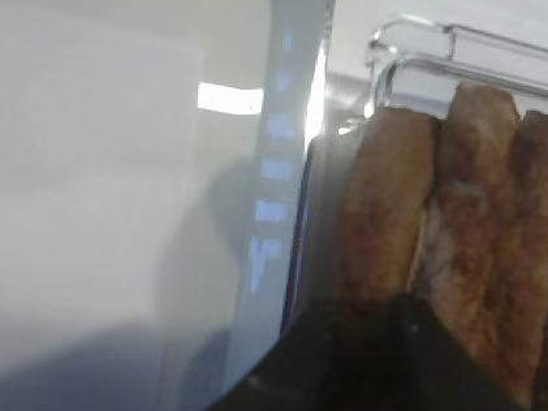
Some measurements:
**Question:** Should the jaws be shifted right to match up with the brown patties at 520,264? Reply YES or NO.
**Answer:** YES

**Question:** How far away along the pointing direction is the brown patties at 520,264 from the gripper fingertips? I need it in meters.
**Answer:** 0.018 meters

